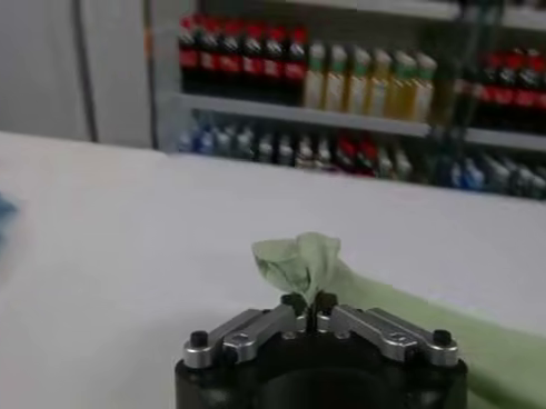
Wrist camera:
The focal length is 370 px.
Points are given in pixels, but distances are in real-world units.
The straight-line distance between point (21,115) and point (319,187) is 210.0cm.
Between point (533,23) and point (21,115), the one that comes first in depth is point (533,23).
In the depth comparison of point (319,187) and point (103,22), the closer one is point (319,187).
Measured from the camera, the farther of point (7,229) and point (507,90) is point (507,90).
